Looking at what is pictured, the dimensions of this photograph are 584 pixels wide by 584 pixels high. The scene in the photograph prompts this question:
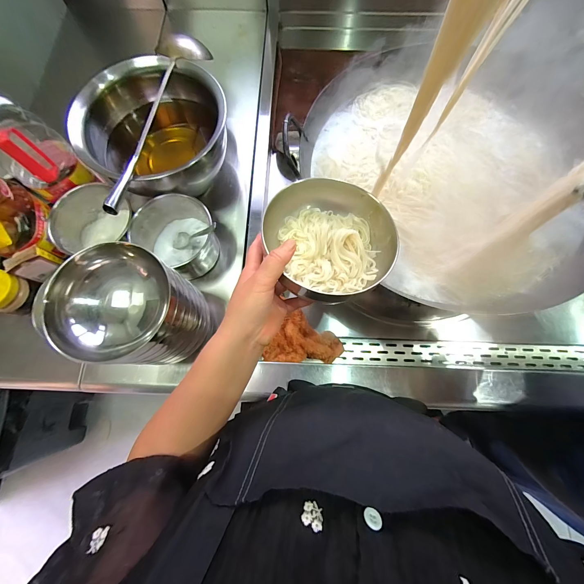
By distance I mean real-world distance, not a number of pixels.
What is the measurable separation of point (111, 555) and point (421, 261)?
487mm

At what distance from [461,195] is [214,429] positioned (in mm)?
530

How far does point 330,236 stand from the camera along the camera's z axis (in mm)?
347

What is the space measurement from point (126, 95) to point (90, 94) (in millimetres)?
59

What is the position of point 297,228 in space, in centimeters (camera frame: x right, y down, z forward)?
(0.7, -8.2, 35.2)

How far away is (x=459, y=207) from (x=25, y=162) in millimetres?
742

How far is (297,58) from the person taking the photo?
795 millimetres

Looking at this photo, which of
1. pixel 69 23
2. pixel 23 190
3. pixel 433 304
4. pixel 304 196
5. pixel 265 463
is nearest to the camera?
pixel 265 463

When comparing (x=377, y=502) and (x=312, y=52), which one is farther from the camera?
(x=312, y=52)

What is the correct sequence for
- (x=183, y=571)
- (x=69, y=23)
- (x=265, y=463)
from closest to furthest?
(x=183, y=571), (x=265, y=463), (x=69, y=23)

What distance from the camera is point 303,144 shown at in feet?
1.57

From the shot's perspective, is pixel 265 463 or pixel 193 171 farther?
pixel 193 171

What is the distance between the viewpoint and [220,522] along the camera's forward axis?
185mm

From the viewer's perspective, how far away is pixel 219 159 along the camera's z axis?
0.58 meters

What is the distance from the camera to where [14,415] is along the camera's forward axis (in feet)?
2.62

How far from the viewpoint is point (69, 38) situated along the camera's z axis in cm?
79.6

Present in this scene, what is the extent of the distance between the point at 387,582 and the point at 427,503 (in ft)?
0.17

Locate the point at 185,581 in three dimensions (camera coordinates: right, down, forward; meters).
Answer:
(-0.061, 0.166, 0.157)

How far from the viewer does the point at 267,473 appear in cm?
21.2

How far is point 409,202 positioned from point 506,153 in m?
0.20

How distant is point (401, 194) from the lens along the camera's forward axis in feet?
1.61

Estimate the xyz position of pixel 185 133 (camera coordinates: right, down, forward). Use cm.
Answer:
(-23.3, -34.7, 60.2)

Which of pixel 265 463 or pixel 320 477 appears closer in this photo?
pixel 320 477
